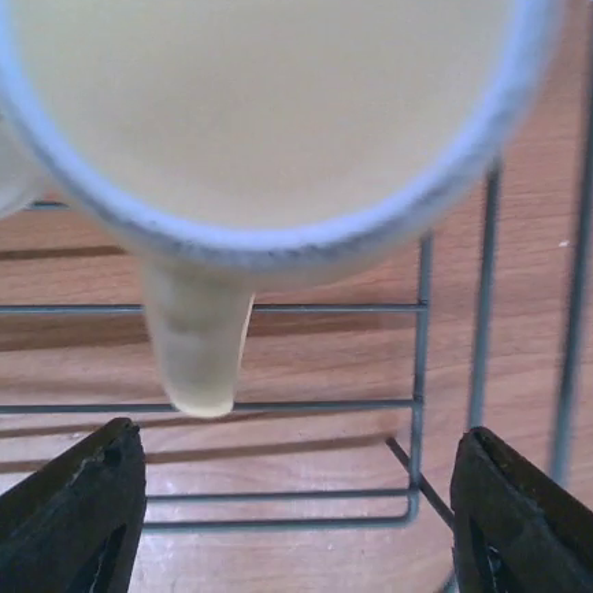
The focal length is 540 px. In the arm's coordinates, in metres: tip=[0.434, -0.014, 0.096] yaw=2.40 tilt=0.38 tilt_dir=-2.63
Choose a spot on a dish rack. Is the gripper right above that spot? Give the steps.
Dish rack: pixel (419, 489)
Spot straight below the gripper: (273, 325)
Gap right in the image ~ 0.054 m
Gap up in the image ~ -0.065 m
Image right, in the arm's axes = (cos(yaw), sin(yaw)) = (cos(2.40), sin(2.40)) = (-0.737, 0.675)
Image up, in the arm's axes = (-sin(yaw), cos(yaw)) = (-0.675, -0.737)
Move = gap right * image right + gap up * image up = 0.054 * (-0.737, 0.675) + (-0.065) * (-0.675, -0.737) = (0.004, 0.084) m
Goal = tip + move = (0.434, -0.014) + (0.004, 0.084) = (0.438, 0.070) m
Distance to move = sqrt(0.004**2 + 0.084**2) = 0.084 m
Lined up (within 0.02 m)? 0.084 >= 0.02, so no
